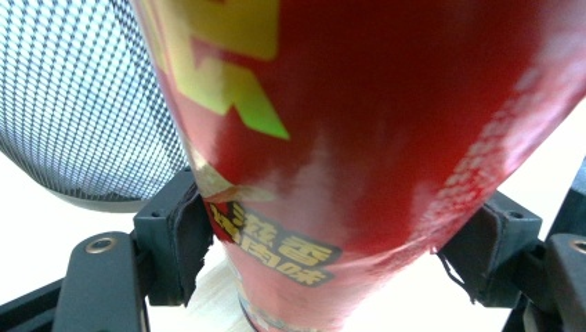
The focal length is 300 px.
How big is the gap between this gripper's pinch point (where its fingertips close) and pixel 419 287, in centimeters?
12.0

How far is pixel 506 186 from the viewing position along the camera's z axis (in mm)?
239

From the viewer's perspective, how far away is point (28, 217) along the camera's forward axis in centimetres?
20.1

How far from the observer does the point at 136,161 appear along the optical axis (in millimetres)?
166

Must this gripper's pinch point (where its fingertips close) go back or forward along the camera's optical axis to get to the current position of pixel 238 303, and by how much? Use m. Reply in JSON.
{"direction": "forward", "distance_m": 0.059}

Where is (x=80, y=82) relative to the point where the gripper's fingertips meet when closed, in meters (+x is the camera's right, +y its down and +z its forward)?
(-0.103, -0.044, 0.017)

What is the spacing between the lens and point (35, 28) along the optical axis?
0.377ft

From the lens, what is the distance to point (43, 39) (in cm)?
11.8

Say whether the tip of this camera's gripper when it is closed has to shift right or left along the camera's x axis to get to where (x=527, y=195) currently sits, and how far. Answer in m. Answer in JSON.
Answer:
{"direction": "right", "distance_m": 0.174}

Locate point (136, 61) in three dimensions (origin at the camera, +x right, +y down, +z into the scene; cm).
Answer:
(-6.7, -4.5, 12.8)

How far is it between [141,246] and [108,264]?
12 millimetres

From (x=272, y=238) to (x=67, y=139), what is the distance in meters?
0.145

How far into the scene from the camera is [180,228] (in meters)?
0.075

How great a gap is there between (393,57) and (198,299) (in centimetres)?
18.0

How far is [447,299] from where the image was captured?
7.14 inches

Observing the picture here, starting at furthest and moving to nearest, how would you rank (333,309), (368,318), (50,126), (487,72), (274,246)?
(368,318) > (50,126) > (333,309) > (274,246) > (487,72)

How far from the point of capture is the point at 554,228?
21.4 cm

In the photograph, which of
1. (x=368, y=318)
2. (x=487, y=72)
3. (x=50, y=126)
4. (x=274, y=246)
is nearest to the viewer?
(x=487, y=72)

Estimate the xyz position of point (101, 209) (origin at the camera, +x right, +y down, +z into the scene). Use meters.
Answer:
(-0.130, 0.029, 0.202)

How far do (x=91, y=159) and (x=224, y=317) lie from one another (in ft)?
0.371

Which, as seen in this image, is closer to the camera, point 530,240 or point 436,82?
point 436,82

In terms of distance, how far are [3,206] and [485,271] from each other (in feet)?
0.919

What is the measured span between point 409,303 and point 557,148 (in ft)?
0.705

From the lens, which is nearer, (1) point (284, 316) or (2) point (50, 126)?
(1) point (284, 316)

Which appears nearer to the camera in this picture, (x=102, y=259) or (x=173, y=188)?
(x=102, y=259)

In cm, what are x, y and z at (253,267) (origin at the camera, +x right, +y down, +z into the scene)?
(-1.0, 2.5, 7.3)

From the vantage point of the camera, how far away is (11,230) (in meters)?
0.195
